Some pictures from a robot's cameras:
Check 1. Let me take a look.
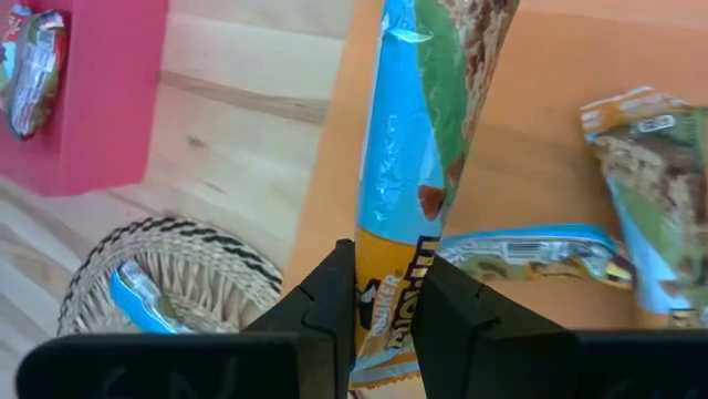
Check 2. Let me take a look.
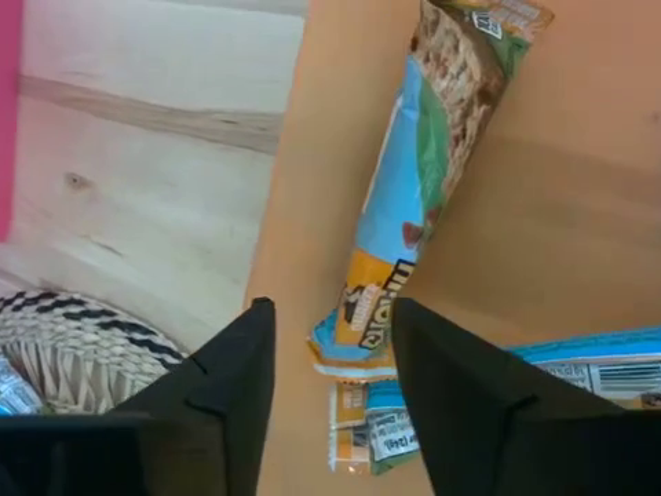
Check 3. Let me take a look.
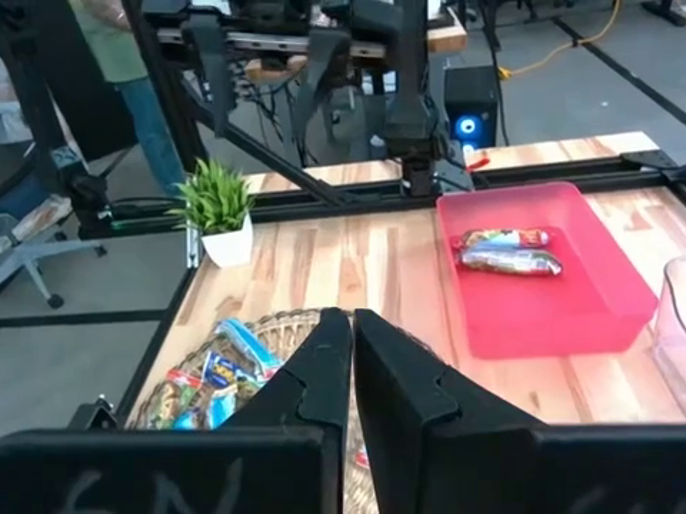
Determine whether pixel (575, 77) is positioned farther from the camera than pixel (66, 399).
yep
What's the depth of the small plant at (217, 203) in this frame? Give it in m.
Roughly 0.647 metres.
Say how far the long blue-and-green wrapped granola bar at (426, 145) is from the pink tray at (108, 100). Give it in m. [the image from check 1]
roughly 0.278 metres
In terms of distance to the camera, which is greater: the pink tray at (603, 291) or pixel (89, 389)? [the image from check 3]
It's pixel (89, 389).
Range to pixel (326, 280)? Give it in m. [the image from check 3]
Around 0.663 metres.
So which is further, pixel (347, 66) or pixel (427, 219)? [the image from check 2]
Looks like pixel (347, 66).
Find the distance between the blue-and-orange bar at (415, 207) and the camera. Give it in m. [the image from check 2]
Roughly 0.129 metres.
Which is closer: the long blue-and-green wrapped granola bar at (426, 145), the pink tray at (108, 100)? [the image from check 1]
The long blue-and-green wrapped granola bar is nearer the lens.
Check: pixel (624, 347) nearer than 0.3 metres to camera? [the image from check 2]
yep
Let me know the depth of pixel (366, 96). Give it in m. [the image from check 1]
Looks like 0.214 metres.
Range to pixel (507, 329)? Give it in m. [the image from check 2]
That's 0.149 metres.
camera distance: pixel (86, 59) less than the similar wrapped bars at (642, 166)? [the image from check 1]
nope
